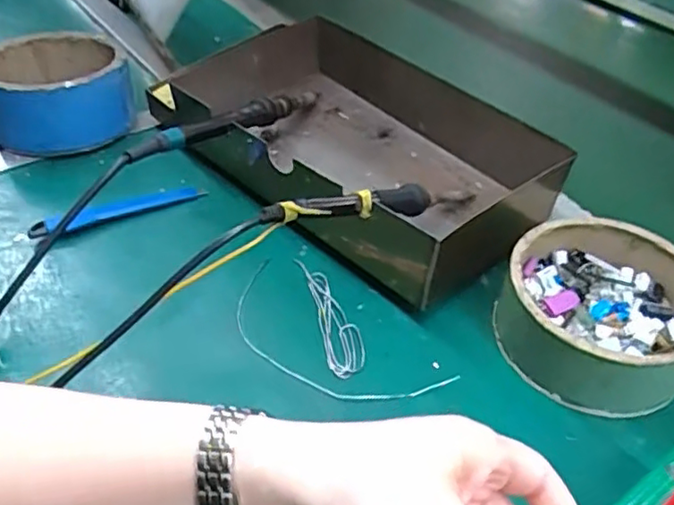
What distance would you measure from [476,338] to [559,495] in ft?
0.50

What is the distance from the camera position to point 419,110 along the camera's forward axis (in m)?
0.60

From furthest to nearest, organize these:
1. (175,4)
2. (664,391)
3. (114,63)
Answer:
(175,4), (114,63), (664,391)

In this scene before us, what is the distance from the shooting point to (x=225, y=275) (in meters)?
0.45

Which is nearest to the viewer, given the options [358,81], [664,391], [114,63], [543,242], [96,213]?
[664,391]

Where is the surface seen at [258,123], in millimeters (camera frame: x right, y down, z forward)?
(-65, -107, 533)

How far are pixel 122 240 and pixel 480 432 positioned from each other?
1.021ft

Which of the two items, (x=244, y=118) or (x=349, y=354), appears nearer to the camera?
(x=349, y=354)

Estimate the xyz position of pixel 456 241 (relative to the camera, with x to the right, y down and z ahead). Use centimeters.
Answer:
(7.4, -0.7, 39.9)

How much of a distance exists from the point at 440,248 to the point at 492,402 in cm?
9.7

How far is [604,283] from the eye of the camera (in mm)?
425

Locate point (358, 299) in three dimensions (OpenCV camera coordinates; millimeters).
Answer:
(15, 32, 445)

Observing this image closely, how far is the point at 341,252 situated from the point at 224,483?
0.813ft

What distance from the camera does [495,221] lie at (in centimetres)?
41.3

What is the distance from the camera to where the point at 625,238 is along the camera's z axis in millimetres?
438

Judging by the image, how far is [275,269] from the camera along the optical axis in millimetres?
457

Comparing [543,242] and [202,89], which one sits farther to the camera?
[202,89]

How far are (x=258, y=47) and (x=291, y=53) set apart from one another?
50mm

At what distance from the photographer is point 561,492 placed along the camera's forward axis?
0.909 feet

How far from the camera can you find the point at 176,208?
49.9 cm

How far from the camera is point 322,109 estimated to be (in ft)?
1.95

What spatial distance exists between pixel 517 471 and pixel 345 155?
0.33m

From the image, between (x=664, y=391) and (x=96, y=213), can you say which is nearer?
(x=664, y=391)
